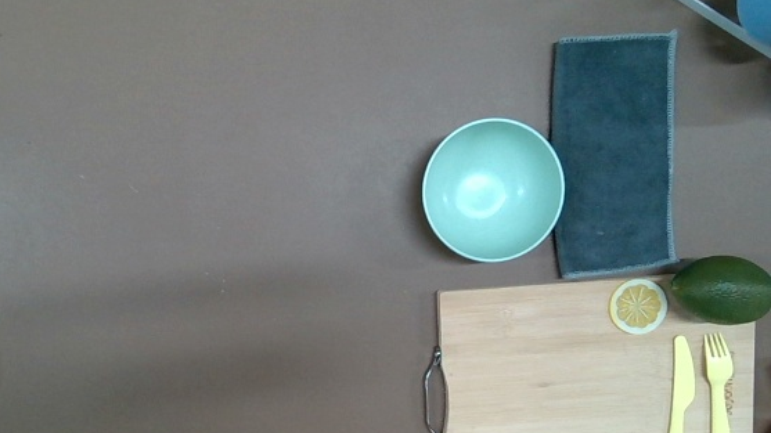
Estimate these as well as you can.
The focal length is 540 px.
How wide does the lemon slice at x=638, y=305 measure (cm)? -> 6
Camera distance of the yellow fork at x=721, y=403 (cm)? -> 56
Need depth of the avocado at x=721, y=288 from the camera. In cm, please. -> 49
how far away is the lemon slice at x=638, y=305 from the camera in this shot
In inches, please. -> 22
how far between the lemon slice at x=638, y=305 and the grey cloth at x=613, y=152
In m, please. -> 0.16
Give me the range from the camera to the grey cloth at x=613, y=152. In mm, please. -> 542
